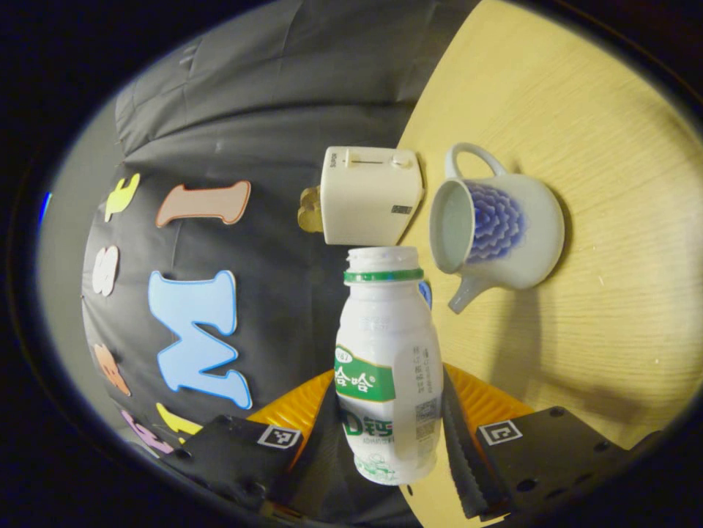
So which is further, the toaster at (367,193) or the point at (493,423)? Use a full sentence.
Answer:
Between the toaster at (367,193) and the point at (493,423), the more distant from the lens is the toaster at (367,193).
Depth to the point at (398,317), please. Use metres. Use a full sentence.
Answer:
Relative to the camera, the point at (398,317) sits at a depth of 0.098 m.
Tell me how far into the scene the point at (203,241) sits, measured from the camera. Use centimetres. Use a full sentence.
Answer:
From where the picture was taken, the point at (203,241) is about 54.9 cm away.
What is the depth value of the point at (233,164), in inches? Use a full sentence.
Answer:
The point at (233,164) lies at roughly 25.0 in from the camera.
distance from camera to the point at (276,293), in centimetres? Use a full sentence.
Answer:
Relative to the camera, the point at (276,293) sits at a depth of 53.5 cm.
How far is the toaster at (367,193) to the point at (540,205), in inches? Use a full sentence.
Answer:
The distance of the toaster at (367,193) from the point at (540,205) is about 12.0 in.
